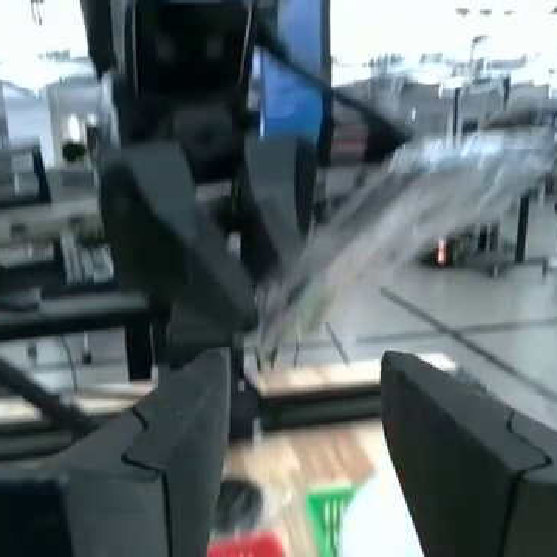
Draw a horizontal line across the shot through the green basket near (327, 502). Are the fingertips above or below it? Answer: In the shot, the fingertips are above the green basket near (327, 502).
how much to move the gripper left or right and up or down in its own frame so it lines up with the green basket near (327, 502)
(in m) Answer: It's 0.050 meters right and 0.278 meters down.
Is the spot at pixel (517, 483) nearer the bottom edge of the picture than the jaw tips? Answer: Yes.
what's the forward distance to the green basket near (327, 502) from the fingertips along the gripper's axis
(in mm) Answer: About 243 millimeters.
